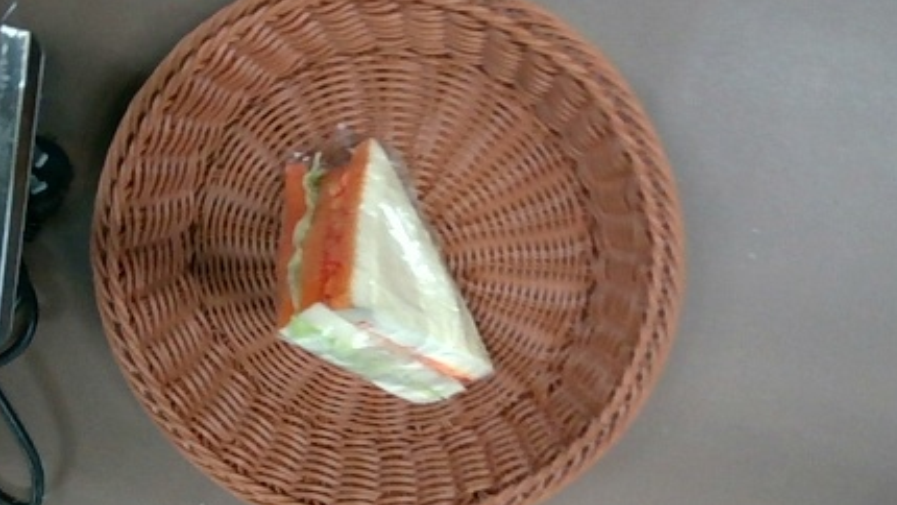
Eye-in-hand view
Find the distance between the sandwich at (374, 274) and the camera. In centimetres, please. Its depth is about 34.1 centimetres.
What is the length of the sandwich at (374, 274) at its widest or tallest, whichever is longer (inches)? around 5.5 inches
